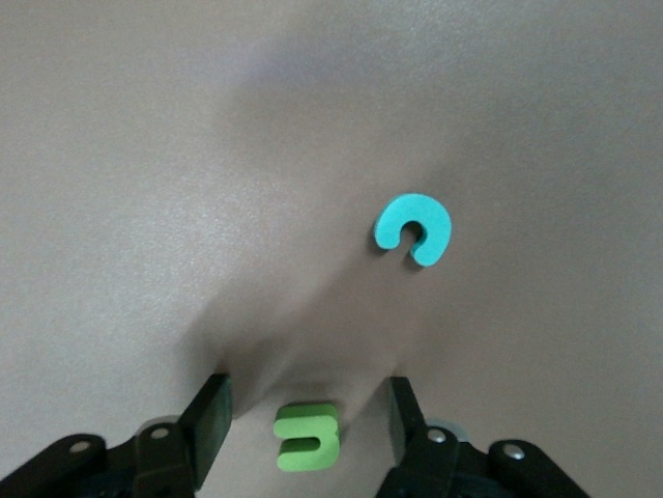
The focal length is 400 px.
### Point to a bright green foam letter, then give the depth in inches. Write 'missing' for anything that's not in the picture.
(308,437), 6.2 inches

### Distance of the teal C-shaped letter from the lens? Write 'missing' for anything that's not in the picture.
roughly 5.2 inches

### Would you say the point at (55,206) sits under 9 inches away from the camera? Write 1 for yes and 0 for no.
1

